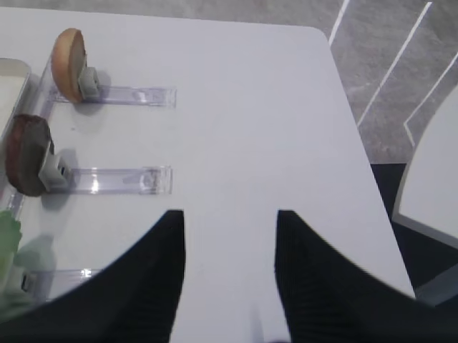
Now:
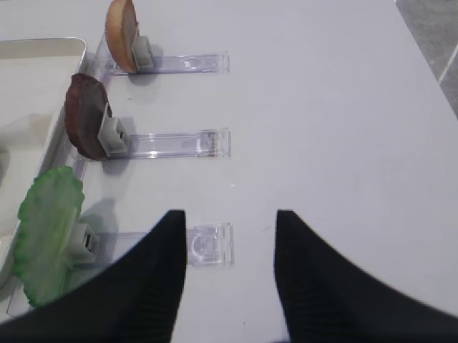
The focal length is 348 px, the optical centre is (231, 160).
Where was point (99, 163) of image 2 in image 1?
[38, 198]
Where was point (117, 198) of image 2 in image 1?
[56, 234]
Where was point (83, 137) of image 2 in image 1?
[23, 179]
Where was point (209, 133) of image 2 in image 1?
[152, 171]
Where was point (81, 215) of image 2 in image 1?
[18, 252]
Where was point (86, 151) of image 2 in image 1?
[25, 191]
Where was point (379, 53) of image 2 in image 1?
[311, 100]
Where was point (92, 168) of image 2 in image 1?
[30, 203]
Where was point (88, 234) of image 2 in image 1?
[24, 275]
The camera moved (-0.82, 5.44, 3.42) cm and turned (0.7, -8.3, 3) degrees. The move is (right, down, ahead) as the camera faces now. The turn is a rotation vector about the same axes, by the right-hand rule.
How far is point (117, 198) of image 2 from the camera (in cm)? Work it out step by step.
Match in image 1: (56, 234)
Lens distortion: small
Without the rotation = (56, 234) rotated by (-0.7, 8.3, -3) degrees = (119, 241)
Shift in y = 241 - 198 = 43 px
Pixels from centre = 241 - 160 = 81 px
Depth = (focal length * move down - pixels from centre * move ahead) / shift = (348 * 5.44 - 81 * 3.42) / 43 = (1893.12 - 277.02) / 43 = 1616.1 / 43 = 37.6 cm
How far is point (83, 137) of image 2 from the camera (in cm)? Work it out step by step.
Match in image 1: (23, 179)
Lens distortion: small
Without the rotation = (23, 179) rotated by (-0.7, 8.3, -3) degrees = (87, 191)
Shift in y = 191 - 137 = 54 px
Pixels from centre = 191 - 160 = 31 px
Depth = (focal length * move down - pixels from centre * move ahead) / shift = (348 * 5.44 - 31 * 3.42) / 54 = (1893.12 - 106.02) / 54 = 1787.1 / 54 = 33.1 cm
